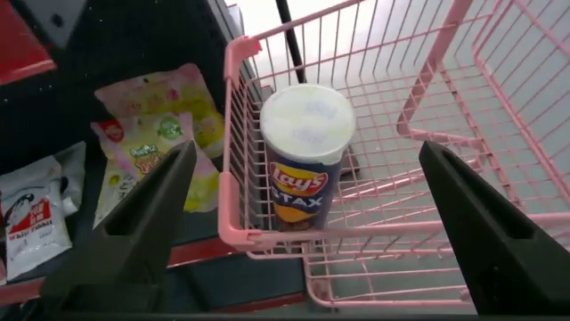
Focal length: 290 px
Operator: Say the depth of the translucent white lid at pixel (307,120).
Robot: ~20.4 cm
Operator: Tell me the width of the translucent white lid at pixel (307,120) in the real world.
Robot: ~6.7 cm
